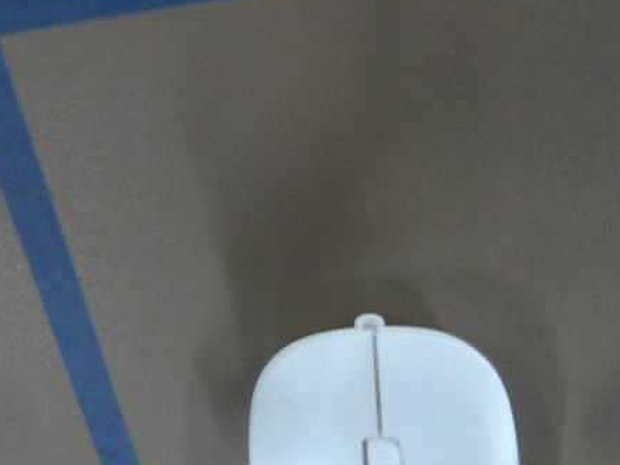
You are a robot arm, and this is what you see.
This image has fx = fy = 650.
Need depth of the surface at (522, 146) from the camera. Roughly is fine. 13 centimeters
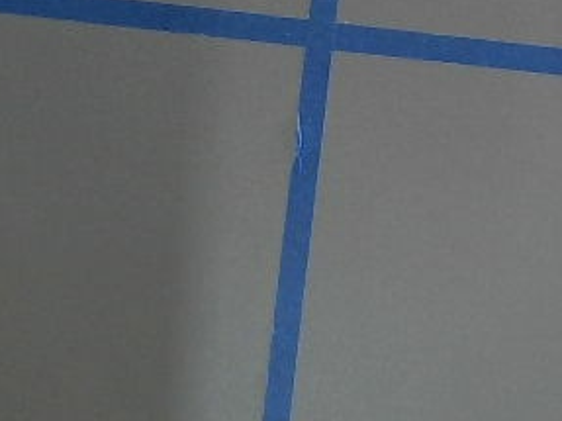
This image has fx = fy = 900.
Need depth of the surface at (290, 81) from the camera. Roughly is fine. 33 centimeters
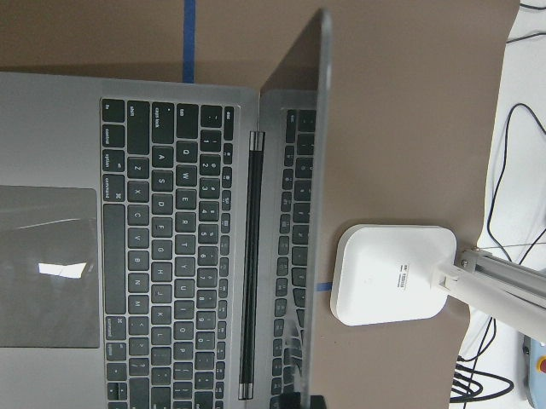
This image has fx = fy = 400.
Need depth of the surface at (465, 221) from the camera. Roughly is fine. 52 centimeters
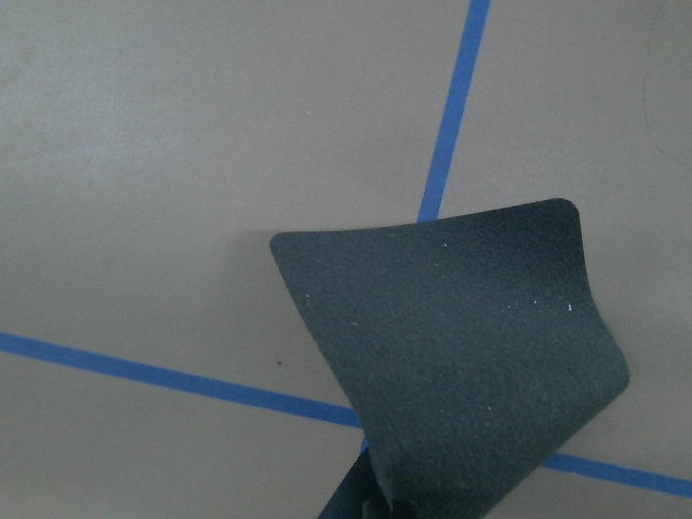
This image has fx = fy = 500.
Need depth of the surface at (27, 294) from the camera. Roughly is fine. 26 centimeters
